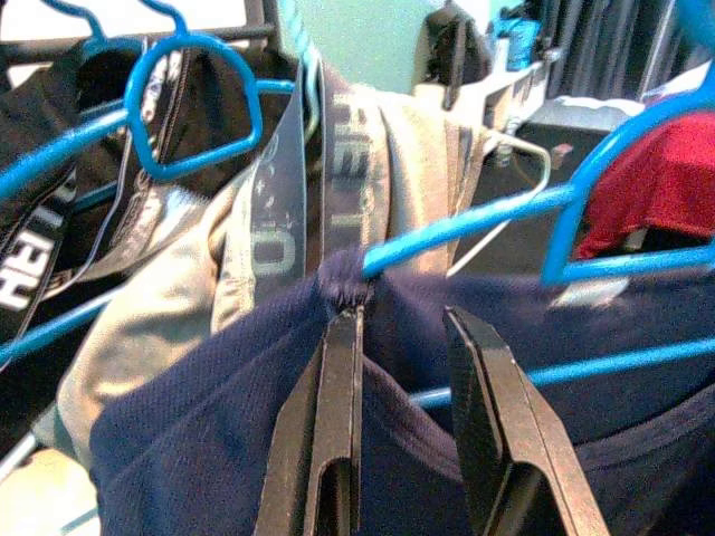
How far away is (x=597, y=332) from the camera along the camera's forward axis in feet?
0.53

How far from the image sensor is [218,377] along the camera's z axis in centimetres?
11.7

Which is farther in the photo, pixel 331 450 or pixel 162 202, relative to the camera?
pixel 162 202

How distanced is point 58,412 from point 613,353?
22.1 cm

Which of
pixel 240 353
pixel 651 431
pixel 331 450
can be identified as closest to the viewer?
pixel 331 450

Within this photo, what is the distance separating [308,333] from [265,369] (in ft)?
0.05

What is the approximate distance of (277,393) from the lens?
0.12 m

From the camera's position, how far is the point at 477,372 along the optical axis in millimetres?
82

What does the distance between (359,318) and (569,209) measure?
0.08m

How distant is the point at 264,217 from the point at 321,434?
0.462ft

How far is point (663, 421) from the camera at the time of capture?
0.18 metres

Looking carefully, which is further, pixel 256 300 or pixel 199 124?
pixel 199 124

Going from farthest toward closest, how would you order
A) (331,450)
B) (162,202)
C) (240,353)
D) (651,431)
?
(162,202)
(651,431)
(240,353)
(331,450)

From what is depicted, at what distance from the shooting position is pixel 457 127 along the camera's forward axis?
0.25 m

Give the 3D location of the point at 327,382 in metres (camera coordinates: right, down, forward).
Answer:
(-0.005, 0.021, 0.079)

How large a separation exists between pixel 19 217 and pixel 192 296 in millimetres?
128

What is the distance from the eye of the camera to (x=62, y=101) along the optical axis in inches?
9.80

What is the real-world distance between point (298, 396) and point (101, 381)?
14.4 centimetres

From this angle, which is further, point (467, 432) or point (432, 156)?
point (432, 156)

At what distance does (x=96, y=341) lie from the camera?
183mm

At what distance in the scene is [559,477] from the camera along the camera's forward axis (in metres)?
0.07

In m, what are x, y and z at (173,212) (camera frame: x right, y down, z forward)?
(-0.123, -0.034, 0.301)

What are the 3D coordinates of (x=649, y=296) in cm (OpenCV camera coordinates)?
(11.0, 1.3, 17.0)
